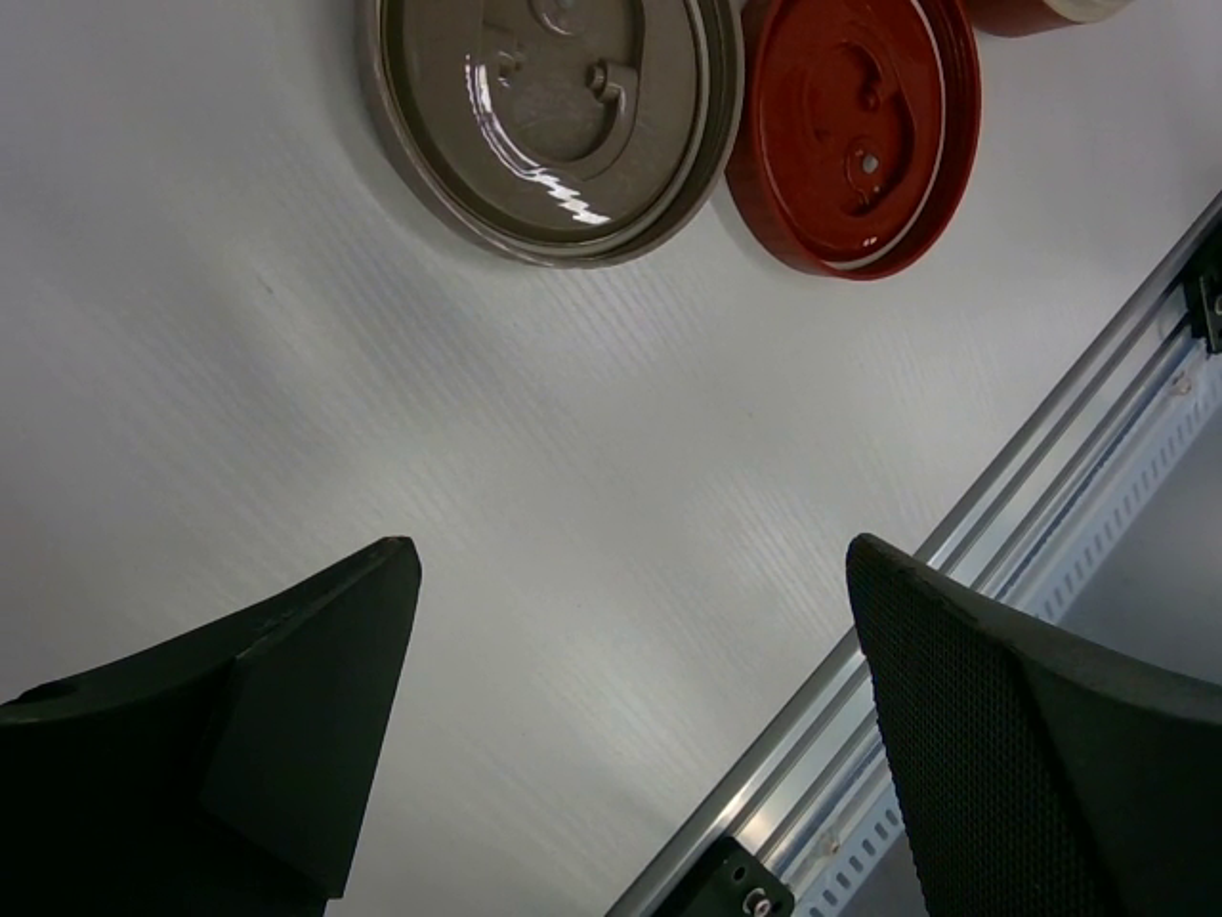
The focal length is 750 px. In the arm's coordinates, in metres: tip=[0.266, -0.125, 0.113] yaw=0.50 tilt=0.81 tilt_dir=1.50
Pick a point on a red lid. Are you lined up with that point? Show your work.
Red lid: at (854, 153)
Going straight down, the gripper lands at: (468, 460)
Gap right in the image ≈ 0.153 m
Gap up in the image ≈ 0.103 m
Image right, in the arm's axes = (cos(yaw), sin(yaw)) = (cos(0.50), sin(0.50)) = (0.878, 0.479)
Image up, in the arm's axes = (-sin(yaw), cos(yaw)) = (-0.479, 0.878)
Move = gap right × image right + gap up × image up = 0.153 × (0.878, 0.479) + 0.103 × (-0.479, 0.878) = (0.085, 0.164) m
New position = tip + move = (0.266, -0.125) + (0.085, 0.164) = (0.351, 0.039) m
Length of the move = √(0.085² + 0.164²) = 0.185 m
Lined up (within 0.02 m)? 0.185 ≥ 0.02, so no
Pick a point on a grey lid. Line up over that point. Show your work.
Grey lid: at (566, 128)
Going straight down, the gripper lands at: (468, 460)
Gap right in the image ≈ 0.033 m
Gap up in the image ≈ 0.100 m
Image right, in the arm's axes = (cos(yaw), sin(yaw)) = (cos(0.50), sin(0.50)) = (0.878, 0.479)
Image up, in the arm's axes = (-sin(yaw), cos(yaw)) = (-0.479, 0.878)
Move = gap right × image right + gap up × image up = 0.033 × (0.878, 0.479) + 0.100 × (-0.479, 0.878) = (-0.019, 0.104) m
New position = tip + move = (0.266, -0.125) + (-0.019, 0.104) = (0.247, -0.021) m
Length of the move = √((-0.019)² + 0.104²) = 0.106 m
Already lined up (within 0.02 m)? 0.106 ≥ 0.02, so no
